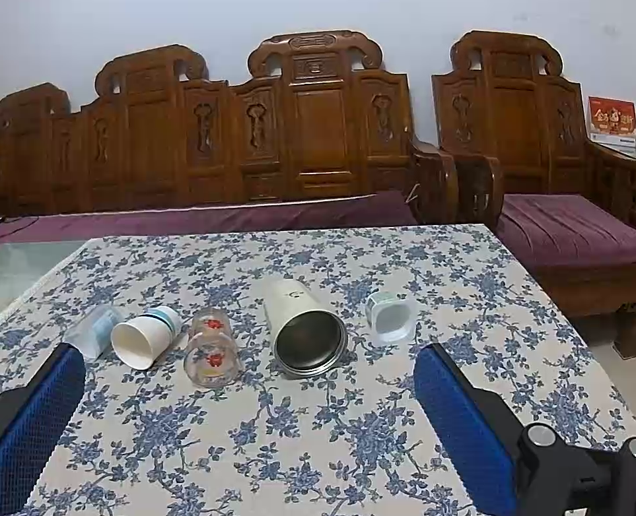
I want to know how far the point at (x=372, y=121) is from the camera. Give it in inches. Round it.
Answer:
Maybe 59 inches.
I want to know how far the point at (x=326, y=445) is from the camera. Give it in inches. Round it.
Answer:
Maybe 15 inches.
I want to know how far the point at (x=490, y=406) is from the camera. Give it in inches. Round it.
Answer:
Maybe 3 inches.
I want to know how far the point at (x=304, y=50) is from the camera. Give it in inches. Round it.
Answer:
Maybe 56 inches.
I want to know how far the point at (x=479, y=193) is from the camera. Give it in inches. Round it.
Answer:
Maybe 42 inches.
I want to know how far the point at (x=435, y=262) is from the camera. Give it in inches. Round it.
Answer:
Maybe 30 inches.
